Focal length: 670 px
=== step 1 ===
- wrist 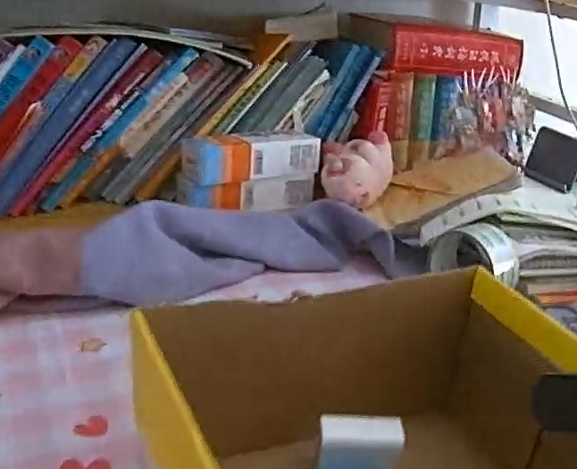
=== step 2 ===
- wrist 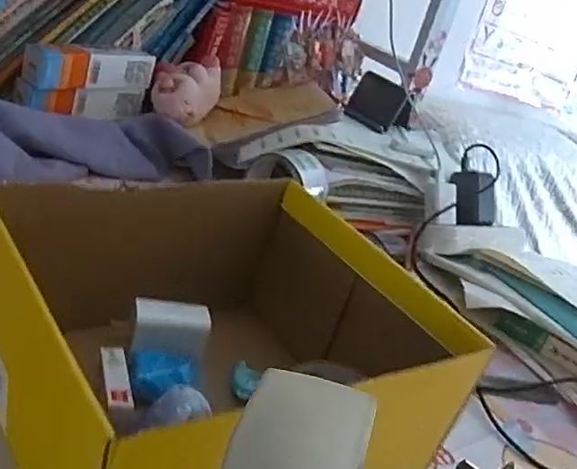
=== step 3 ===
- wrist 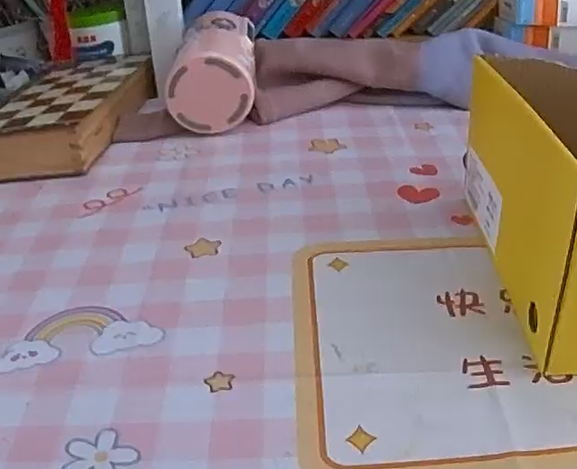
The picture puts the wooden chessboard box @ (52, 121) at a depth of 595 millimeters.
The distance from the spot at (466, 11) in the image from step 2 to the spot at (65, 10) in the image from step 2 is 924 millimeters.
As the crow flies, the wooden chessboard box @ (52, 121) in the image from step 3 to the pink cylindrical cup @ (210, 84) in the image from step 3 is 152 millimeters.
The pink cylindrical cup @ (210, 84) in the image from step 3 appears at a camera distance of 623 millimeters.
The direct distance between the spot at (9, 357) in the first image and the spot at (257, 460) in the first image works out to 230 millimeters.
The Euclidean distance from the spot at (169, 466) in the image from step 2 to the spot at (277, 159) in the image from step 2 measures 486 millimeters.
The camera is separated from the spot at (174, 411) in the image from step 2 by 362 millimeters.
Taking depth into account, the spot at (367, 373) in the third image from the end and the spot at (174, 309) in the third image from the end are 145 millimeters apart.
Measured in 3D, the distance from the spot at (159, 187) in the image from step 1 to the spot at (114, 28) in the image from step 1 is 184 millimeters.
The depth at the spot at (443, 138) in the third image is 631 millimeters.
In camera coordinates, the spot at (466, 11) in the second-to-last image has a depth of 1348 millimeters.
